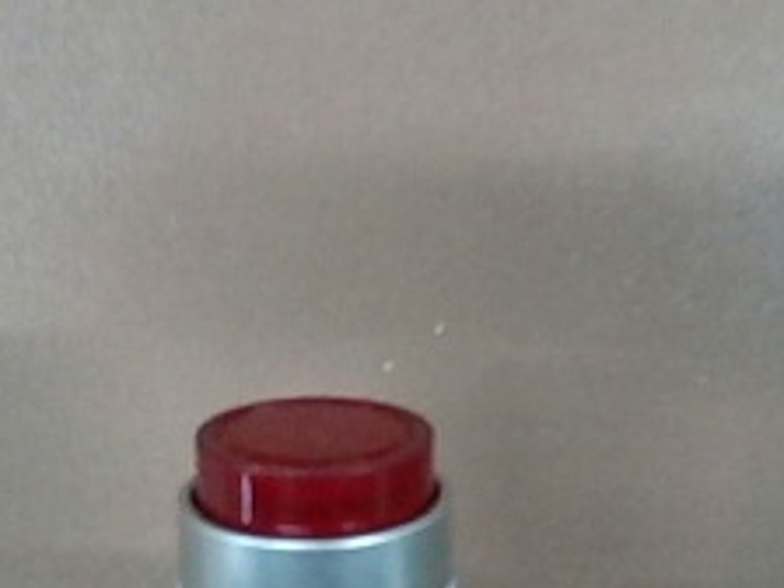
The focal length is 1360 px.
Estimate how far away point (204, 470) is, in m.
0.139
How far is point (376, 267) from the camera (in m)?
0.210
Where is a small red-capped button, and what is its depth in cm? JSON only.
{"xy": [302, 463], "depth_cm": 13.3}
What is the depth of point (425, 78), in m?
0.207
